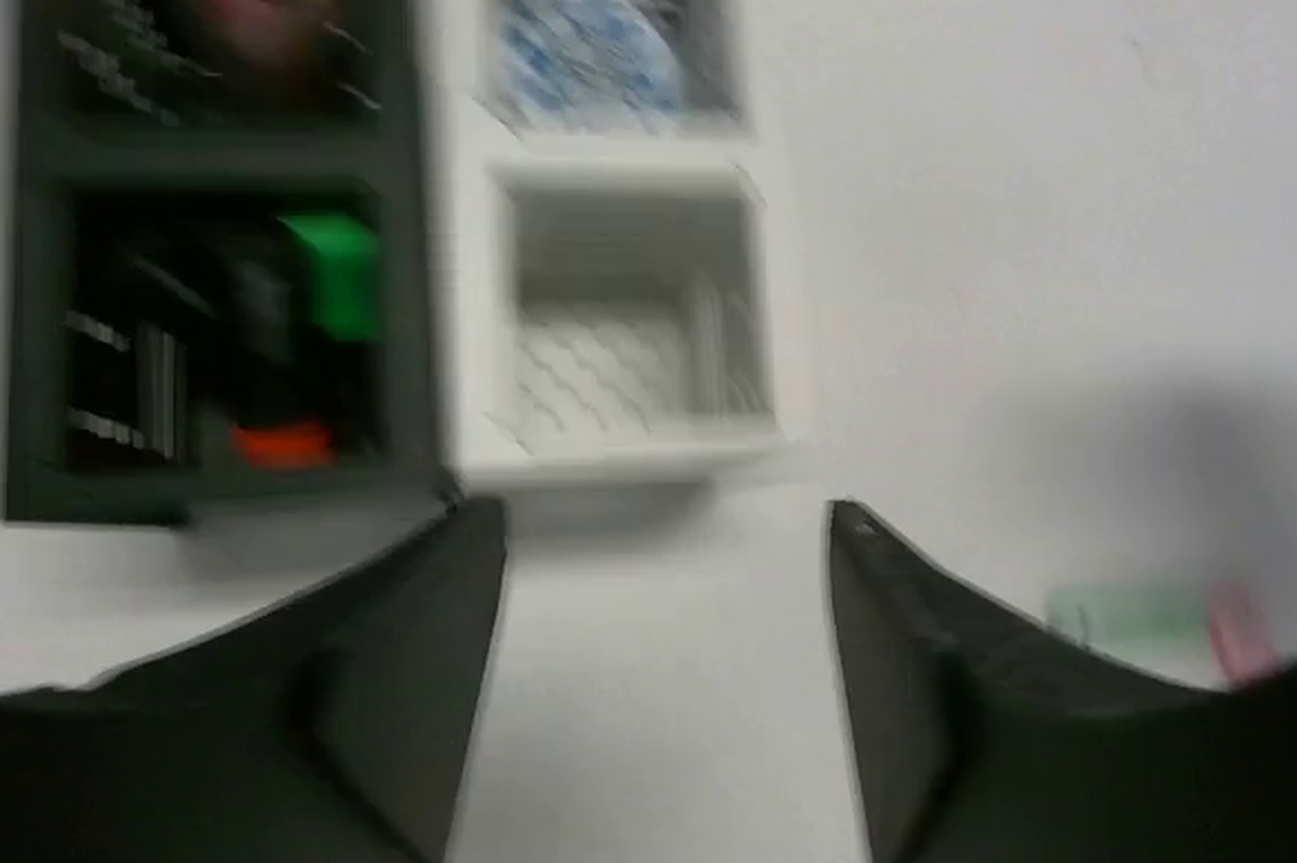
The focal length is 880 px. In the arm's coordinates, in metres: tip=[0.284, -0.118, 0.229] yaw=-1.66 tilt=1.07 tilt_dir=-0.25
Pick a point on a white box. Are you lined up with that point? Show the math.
White box: pixel (612, 214)
Where the gripper would land if it went straight down: (538, 542)
Gap right in the picture ~ 0.012 m
Gap up in the picture ~ 0.104 m
Picture right, in the arm's axes = (cos(yaw), sin(yaw)) = (cos(-1.66), sin(-1.66)) = (-0.089, -0.996)
Picture up, in the arm's axes = (-sin(yaw), cos(yaw)) = (0.996, -0.089)
Move = gap right * picture right + gap up * picture up = 0.012 * (-0.089, -0.996) + 0.104 * (0.996, -0.089) = (0.103, -0.021) m
Goal = tip + move = (0.284, -0.118) + (0.103, -0.021) = (0.387, -0.139) m
Distance to move = sqrt(0.103**2 + (-0.021)**2) = 0.105 m
Lined up (within 0.02 m)? 0.105 >= 0.02, so no
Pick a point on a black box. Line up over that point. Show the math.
Black box: pixel (214, 214)
Where the gripper would land if it went straight down: (538, 542)
Gap right in the picture ~ -0.102 m
Gap up in the picture ~ 0.086 m
Picture right, in the arm's axes = (cos(yaw), sin(yaw)) = (cos(-1.66), sin(-1.66)) = (-0.089, -0.996)
Picture up, in the arm's axes = (-sin(yaw), cos(yaw)) = (0.996, -0.089)
Move = gap right * picture right + gap up * picture up = -0.102 * (-0.089, -0.996) + 0.086 * (0.996, -0.089) = (0.095, 0.094) m
Goal = tip + move = (0.284, -0.118) + (0.095, 0.094) = (0.379, -0.024) m
Distance to move = sqrt(0.095**2 + 0.094**2) = 0.134 m
Lined up already (within 0.02 m)? 0.134 >= 0.02, so no
